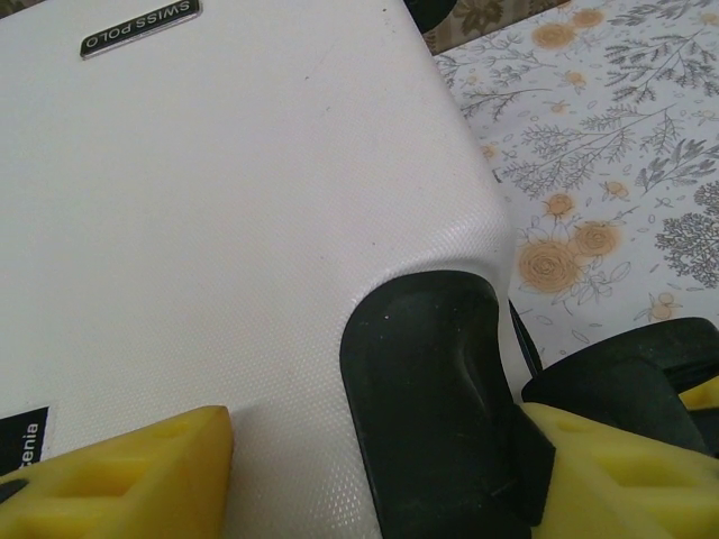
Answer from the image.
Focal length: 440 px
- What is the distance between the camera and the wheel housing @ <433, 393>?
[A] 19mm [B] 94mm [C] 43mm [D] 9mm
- [B]
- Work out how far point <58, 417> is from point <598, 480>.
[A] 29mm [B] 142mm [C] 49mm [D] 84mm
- [B]
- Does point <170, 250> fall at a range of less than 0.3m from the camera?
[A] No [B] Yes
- [B]
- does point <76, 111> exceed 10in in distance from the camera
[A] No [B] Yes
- [A]
